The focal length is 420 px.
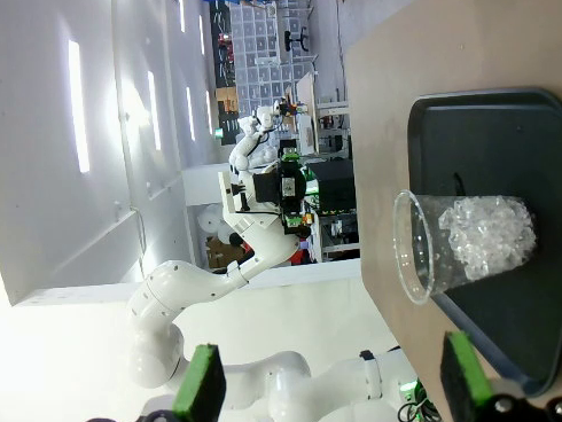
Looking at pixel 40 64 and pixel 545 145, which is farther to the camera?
pixel 40 64

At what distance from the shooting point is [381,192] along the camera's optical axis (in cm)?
77.5

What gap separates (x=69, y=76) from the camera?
9.221 feet

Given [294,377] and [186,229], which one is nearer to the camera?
[294,377]

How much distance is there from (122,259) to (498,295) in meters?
3.663

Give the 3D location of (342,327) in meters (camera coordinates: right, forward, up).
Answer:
(0.298, 1.941, -0.571)

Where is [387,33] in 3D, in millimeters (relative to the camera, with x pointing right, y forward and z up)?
(171, 617, 293)

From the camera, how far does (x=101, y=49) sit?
339.2cm

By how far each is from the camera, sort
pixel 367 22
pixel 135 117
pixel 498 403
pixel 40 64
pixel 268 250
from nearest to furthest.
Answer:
1. pixel 498 403
2. pixel 268 250
3. pixel 40 64
4. pixel 367 22
5. pixel 135 117

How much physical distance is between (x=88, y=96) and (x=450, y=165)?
3.388m

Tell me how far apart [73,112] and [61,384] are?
2016 mm

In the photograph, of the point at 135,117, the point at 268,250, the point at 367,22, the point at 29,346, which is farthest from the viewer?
the point at 135,117

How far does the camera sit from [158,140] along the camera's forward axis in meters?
4.919

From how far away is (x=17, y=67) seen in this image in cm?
214.4

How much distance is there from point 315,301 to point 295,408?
3.697 ft

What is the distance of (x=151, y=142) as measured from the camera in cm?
464.7

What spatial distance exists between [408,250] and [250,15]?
23.020 ft

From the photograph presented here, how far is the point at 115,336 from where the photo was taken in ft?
6.386

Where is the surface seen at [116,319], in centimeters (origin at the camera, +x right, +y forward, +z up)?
(-84.2, 192.8, -54.5)

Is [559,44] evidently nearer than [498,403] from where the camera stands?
No

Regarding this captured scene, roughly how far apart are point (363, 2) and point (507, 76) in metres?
3.719

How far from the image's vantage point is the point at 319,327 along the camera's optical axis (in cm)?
193.4

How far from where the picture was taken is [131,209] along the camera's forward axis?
3.987 metres
